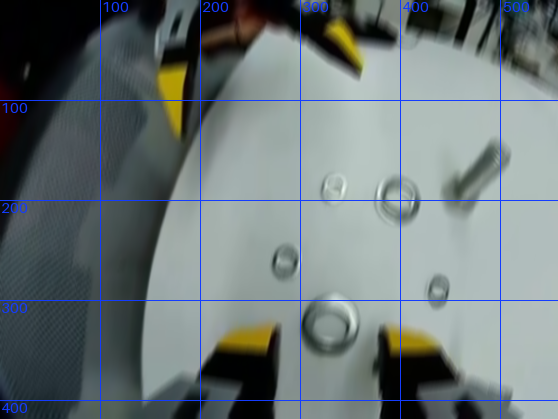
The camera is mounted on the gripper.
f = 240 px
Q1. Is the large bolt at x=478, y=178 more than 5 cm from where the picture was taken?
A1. Yes

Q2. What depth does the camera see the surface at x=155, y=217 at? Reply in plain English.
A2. It's 24.1 cm away.

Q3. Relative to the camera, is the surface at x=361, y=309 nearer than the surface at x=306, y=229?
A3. Yes

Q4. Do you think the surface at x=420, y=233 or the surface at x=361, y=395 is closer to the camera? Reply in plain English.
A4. It's the surface at x=361, y=395.

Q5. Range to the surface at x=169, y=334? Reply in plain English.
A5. It's roughly 14.5 cm from the lens.

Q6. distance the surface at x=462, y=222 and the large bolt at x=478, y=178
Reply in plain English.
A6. It's about 4.2 cm.

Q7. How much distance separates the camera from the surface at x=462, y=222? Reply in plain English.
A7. About 14.5 cm.

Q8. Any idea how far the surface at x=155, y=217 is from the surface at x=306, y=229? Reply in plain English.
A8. About 17.7 cm, straight-line.

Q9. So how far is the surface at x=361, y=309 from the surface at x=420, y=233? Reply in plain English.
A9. Best guess: 7.0 cm.

